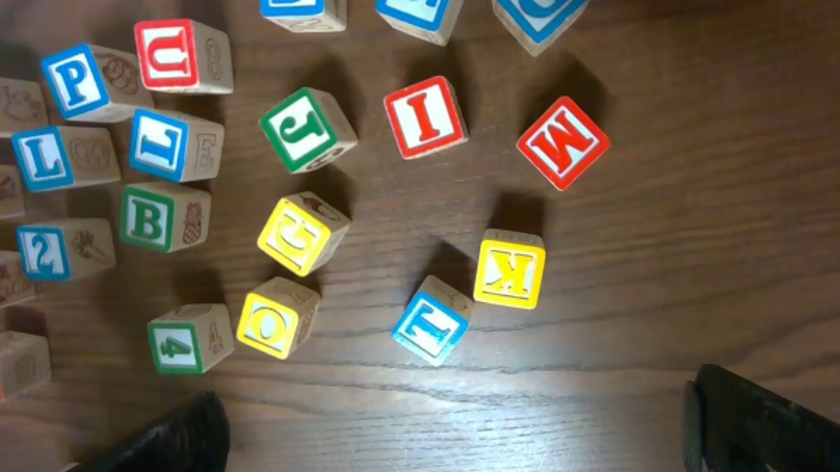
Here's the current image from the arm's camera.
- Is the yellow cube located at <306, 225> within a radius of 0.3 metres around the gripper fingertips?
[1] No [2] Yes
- [2]
